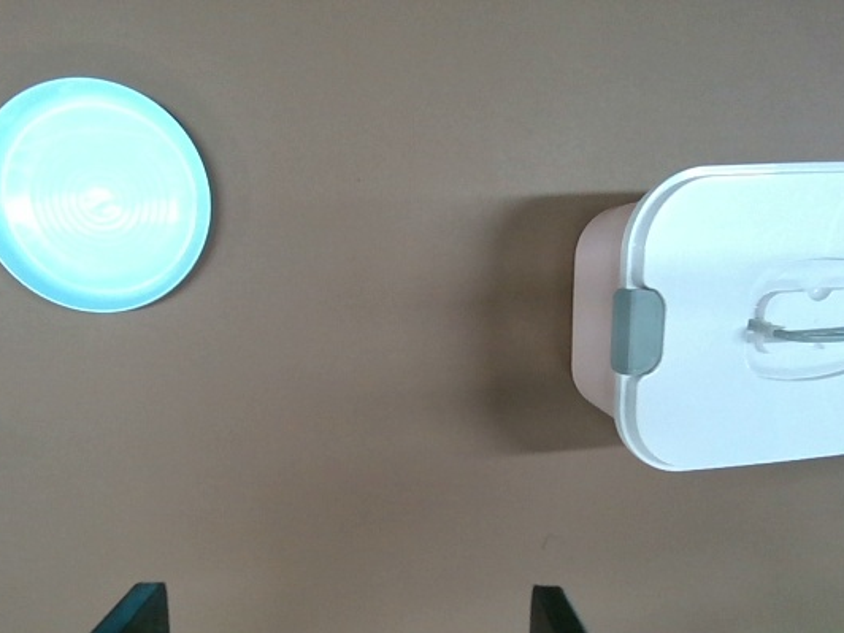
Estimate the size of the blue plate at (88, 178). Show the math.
Physical span ~ 18.4 cm
Edge pixels: (11, 273), (168, 116)
Apparent span = sqrt((168 - 11)**2 + (273 - 116)**2) = 222 px
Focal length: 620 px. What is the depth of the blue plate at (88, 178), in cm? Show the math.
Distance = focal length * physical span / apparent span = 620 * 18.4 / 222 = 51.4 cm
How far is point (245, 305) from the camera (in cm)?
55.7
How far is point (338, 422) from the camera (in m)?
0.60
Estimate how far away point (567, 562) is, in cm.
67.7
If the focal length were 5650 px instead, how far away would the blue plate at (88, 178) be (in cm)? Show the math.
Distance = focal length * physical span / apparent span = 5650 * 18.4 / 222 = 468.3 cm
